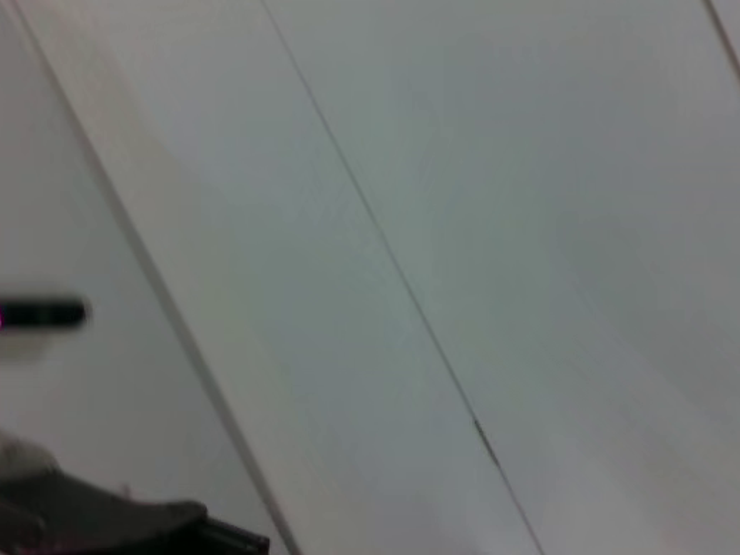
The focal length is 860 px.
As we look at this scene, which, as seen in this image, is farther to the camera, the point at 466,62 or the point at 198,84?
the point at 198,84

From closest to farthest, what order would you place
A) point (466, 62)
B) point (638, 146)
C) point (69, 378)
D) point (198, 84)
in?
point (638, 146) < point (466, 62) < point (198, 84) < point (69, 378)

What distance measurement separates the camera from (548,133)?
0.530 m

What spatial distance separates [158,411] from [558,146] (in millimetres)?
1100

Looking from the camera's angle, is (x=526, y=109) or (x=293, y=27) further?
(x=293, y=27)

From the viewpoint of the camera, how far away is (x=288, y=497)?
1367mm

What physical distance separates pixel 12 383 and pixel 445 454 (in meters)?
0.873

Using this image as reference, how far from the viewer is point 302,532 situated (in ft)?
4.524

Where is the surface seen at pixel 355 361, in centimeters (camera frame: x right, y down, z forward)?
(-1.5, 8.9, 90.3)

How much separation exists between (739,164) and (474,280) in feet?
0.848

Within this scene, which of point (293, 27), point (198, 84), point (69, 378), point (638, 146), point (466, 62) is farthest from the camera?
point (69, 378)

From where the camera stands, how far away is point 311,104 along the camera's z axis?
2.444ft

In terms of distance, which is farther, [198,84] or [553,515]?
[198,84]

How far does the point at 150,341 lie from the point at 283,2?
89.2cm

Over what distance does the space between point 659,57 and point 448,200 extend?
22.5 cm

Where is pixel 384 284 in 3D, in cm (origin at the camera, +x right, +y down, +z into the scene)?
(1.3, 0.6, 78.1)

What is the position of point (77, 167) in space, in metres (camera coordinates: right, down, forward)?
(-0.491, -0.184, 1.483)

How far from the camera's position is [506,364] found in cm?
67.5

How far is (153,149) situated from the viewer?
1.192 meters

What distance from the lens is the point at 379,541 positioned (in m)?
1.081

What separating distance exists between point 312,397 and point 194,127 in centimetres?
34.6

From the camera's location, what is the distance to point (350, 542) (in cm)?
119.3

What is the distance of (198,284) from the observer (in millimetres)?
1280
